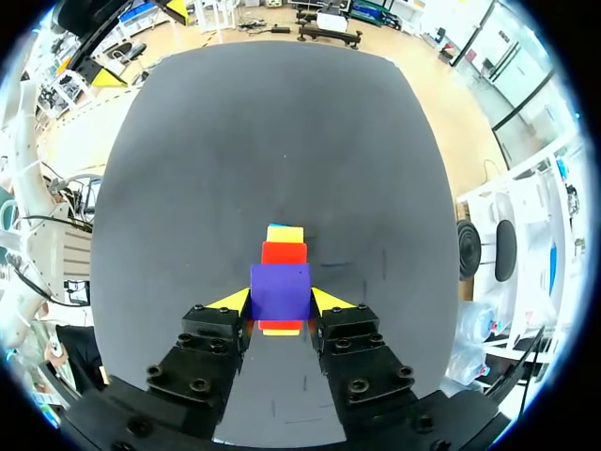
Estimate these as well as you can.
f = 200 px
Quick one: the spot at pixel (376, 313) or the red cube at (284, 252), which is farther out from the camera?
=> The spot at pixel (376, 313)
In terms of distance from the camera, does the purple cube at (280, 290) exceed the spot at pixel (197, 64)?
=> No
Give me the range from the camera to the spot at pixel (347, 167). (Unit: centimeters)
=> 28.2 cm
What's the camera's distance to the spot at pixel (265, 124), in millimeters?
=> 291 mm
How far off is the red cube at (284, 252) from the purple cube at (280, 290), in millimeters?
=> 36 mm
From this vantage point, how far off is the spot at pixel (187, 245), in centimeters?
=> 24.2 cm
